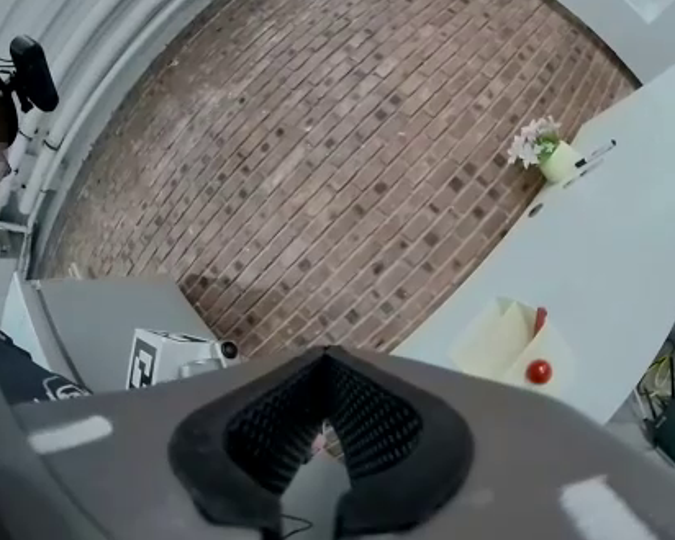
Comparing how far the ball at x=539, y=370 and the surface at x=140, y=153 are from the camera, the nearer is the ball at x=539, y=370.
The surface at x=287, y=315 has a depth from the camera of 855 millimeters.
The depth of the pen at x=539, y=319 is 254 millimeters.
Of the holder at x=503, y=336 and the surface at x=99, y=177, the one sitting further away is the surface at x=99, y=177.
